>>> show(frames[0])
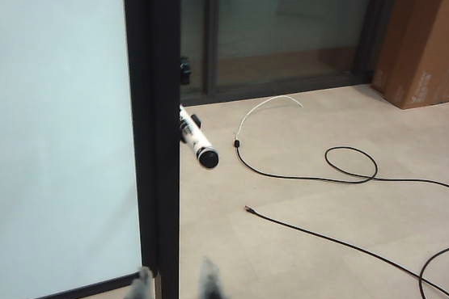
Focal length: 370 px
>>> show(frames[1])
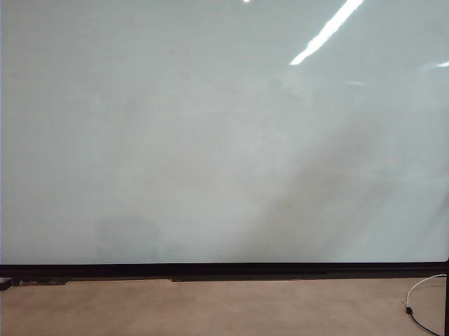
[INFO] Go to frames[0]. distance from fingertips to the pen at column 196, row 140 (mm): 191
